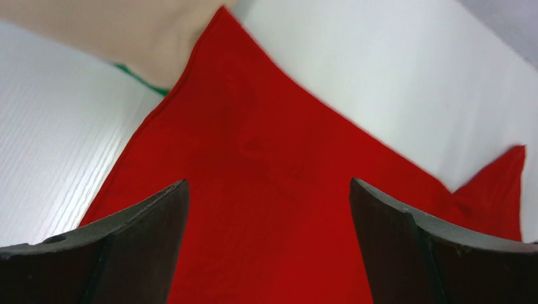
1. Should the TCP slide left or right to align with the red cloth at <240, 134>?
left
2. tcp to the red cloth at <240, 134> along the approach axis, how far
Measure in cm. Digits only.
11.0
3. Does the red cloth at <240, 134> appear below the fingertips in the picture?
no
